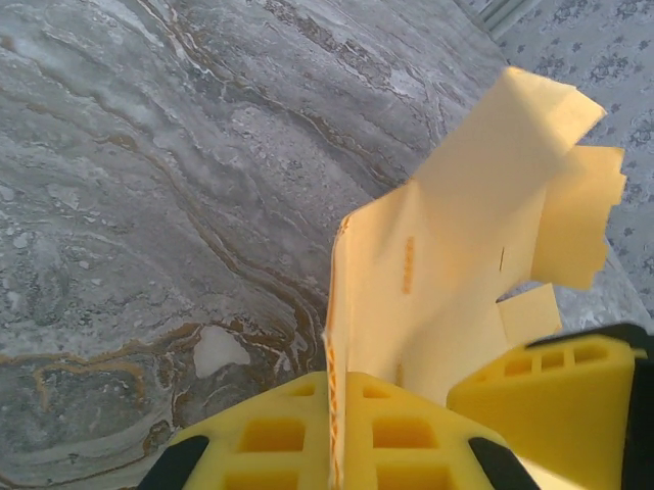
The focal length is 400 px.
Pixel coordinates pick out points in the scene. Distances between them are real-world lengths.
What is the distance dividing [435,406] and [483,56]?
59.2 centimetres

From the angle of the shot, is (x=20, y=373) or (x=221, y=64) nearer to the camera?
(x=20, y=373)

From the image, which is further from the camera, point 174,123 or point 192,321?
point 174,123

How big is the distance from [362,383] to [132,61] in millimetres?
175

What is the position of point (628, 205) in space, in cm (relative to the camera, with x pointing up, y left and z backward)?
(5.8, -43.4, -58.0)

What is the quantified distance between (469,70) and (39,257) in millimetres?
489

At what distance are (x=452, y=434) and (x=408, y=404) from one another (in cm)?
1.1

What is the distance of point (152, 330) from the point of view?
13.6 centimetres

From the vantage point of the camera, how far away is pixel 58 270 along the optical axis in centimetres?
12.6

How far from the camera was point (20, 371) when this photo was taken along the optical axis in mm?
111

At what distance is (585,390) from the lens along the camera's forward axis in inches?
5.02

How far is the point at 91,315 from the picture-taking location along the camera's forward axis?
127mm

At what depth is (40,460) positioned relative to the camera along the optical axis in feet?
0.346

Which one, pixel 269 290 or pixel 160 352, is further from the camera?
pixel 269 290

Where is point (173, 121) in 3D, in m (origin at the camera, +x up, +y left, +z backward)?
(0.055, 0.071, -0.178)

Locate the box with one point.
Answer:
[450, 255]

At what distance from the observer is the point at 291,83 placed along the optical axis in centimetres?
24.7

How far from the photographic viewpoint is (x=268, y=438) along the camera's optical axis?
71 mm
